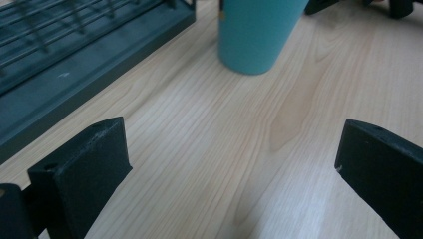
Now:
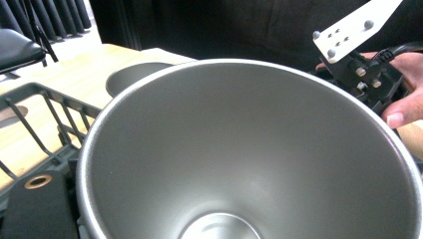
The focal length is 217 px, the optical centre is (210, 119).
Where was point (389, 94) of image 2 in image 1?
out of view
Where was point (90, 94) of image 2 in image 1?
out of view
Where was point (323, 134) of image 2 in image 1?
out of view
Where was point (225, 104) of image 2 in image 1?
out of view
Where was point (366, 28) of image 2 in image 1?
out of view
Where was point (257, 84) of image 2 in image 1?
out of view
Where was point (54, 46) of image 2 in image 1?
out of view
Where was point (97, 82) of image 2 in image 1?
out of view
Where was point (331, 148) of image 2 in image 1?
out of view
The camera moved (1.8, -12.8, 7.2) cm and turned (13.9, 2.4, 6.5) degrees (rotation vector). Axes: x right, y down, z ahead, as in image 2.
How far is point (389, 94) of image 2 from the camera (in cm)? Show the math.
In image 1: out of view, so can't triangulate
Estimated depth ≈ 18.4 cm
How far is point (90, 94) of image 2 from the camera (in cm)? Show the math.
In image 1: out of view, so can't triangulate
Estimated depth ≈ 33.1 cm
